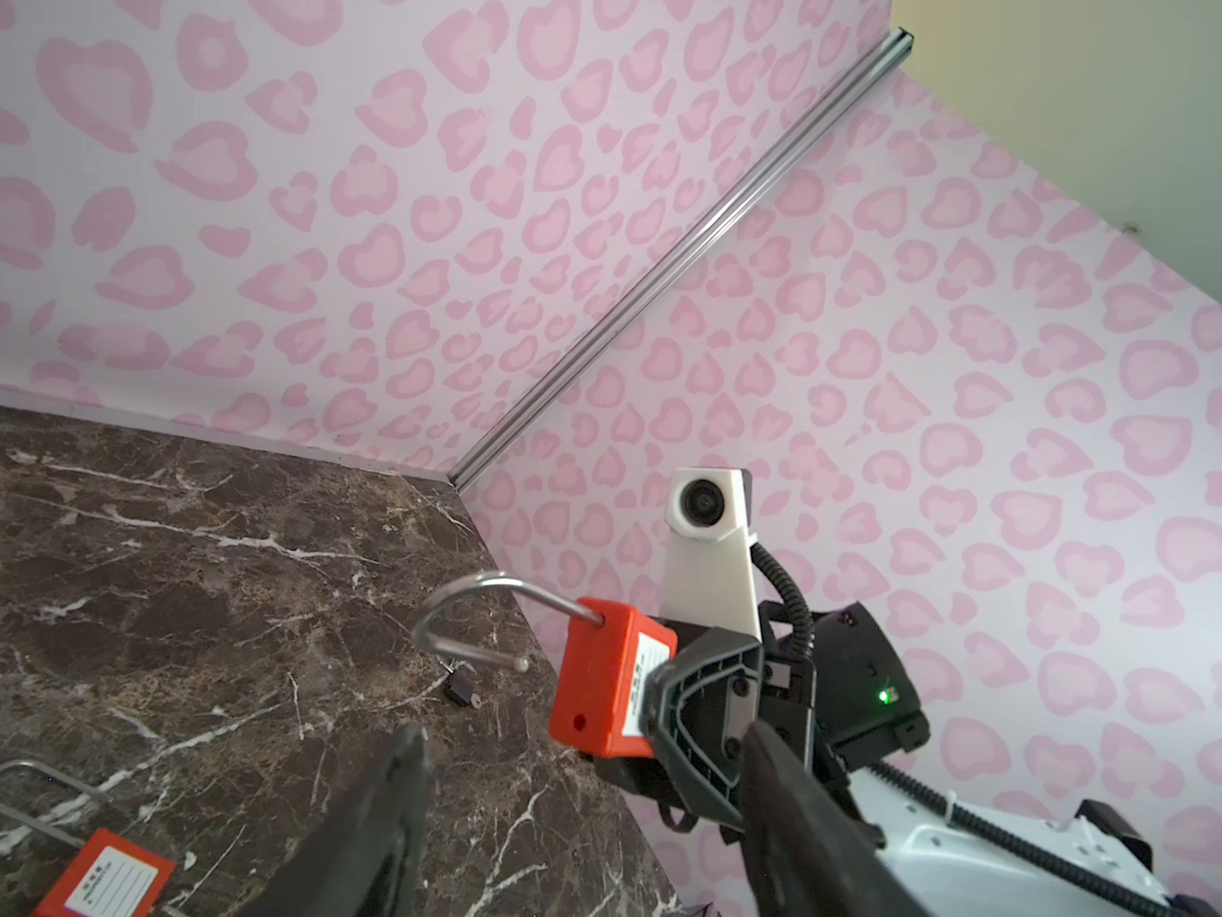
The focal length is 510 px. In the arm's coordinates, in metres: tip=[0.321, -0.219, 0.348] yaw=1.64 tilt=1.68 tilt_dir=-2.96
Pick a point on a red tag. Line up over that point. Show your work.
Red tag: at (112, 883)
Going straight down, the gripper lands: below the picture
Offset right in the picture ≈ -0.019 m
Offset up in the picture ≈ 0.123 m
Picture right, in the arm's axes = (cos(yaw), sin(yaw)) = (cos(1.64), sin(1.64)) = (-0.069, 0.998)
Picture up, in the arm's axes = (-sin(yaw), cos(yaw)) = (-0.998, -0.069)
Move = offset right × picture right + offset up × picture up = -0.019 × (-0.069, 0.998) + 0.123 × (-0.998, -0.069) = (-0.121, -0.027) m
New position = tip + move = (0.321, -0.219) + (-0.121, -0.027) = (0.200, -0.246) m
Length of the move = √((-0.121)² + (-0.027)²) = 0.124 m
Lined up before moving (within 0.02 m)? 0.124 ≥ 0.02, so no
